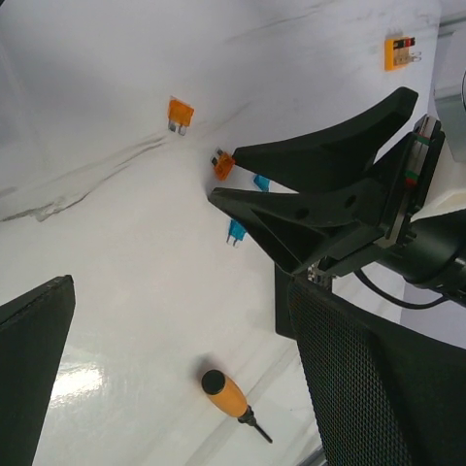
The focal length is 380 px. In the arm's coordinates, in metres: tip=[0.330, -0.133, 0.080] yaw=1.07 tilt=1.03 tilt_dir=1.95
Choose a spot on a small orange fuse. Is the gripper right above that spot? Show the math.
Small orange fuse: at (179, 112)
Spot straight below the gripper: (67, 254)
Offset right in the picture ≈ 0.081 m
Offset up in the picture ≈ 0.081 m
Picture right, in the arm's axes = (cos(yaw), sin(yaw)) = (cos(1.07), sin(1.07)) = (0.480, 0.877)
Picture up, in the arm's axes = (-sin(yaw), cos(yaw)) = (-0.877, 0.480)
Move = offset right × picture right + offset up × picture up = 0.081 × (0.480, 0.877) + 0.081 × (-0.877, 0.480) = (-0.032, 0.110) m
New position = tip + move = (0.330, -0.133) + (-0.032, 0.110) = (0.298, -0.023) m
Length of the move = √((-0.032)² + 0.110²) = 0.115 m
Lined up (within 0.02 m)? 0.115 ≥ 0.02, so no
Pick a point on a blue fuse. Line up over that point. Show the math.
Blue fuse: at (233, 233)
Spot straight below the gripper: (67, 254)
Offset right in the picture ≈ 0.142 m
Offset up in the picture ≈ -0.005 m (measured in the arm's xy plane; from this camera angle, the point appears above the landing spot)
Picture right, in the arm's axes = (cos(yaw), sin(yaw)) = (cos(1.07), sin(1.07)) = (0.480, 0.877)
Picture up, in the arm's axes = (-sin(yaw), cos(yaw)) = (-0.877, 0.480)
Move = offset right × picture right + offset up × picture up = 0.142 × (0.480, 0.877) + (-0.005) × (-0.877, 0.480) = (0.073, 0.122) m
New position = tip + move = (0.330, -0.133) + (0.073, 0.122) = (0.403, -0.011) m
Length of the move = √(0.073² + 0.122²) = 0.142 m
Lined up before moving (within 0.02 m)? 0.142 ≥ 0.02, so no
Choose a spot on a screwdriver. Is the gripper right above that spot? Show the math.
Screwdriver: at (220, 388)
Spot straight below the gripper: (67, 254)
Offset right in the picture ≈ 0.102 m
Offset up in the picture ≈ -0.112 m
Picture right, in the arm's axes = (cos(yaw), sin(yaw)) = (cos(1.07), sin(1.07)) = (0.480, 0.877)
Picture up, in the arm's axes = (-sin(yaw), cos(yaw)) = (-0.877, 0.480)
Move = offset right × picture right + offset up × picture up = 0.102 × (0.480, 0.877) + (-0.112) × (-0.877, 0.480) = (0.147, 0.036) m
New position = tip + move = (0.330, -0.133) + (0.147, 0.036) = (0.477, -0.097) m
Length of the move = √(0.147² + 0.036²) = 0.151 m
Lined up (within 0.02 m)? 0.151 ≥ 0.02, so no
